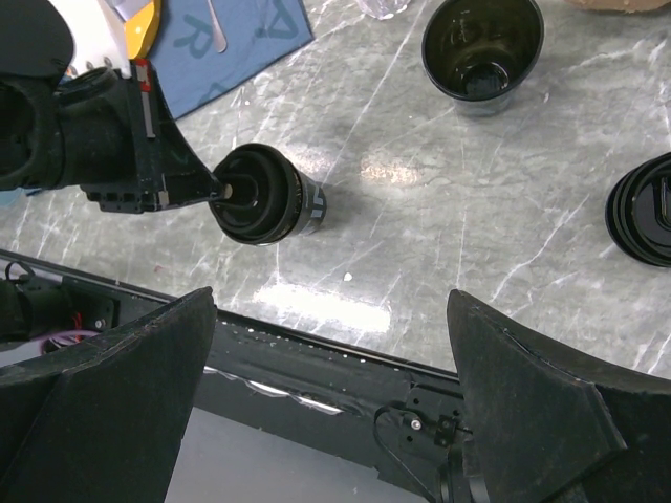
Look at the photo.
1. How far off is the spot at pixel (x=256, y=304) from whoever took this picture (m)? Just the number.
0.495
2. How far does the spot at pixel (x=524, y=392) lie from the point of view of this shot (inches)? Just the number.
3.3
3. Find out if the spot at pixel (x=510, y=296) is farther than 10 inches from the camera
yes
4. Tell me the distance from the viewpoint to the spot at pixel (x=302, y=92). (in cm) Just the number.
47.3
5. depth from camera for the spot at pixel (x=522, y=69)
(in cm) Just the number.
36.6
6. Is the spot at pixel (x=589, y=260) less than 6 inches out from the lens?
no
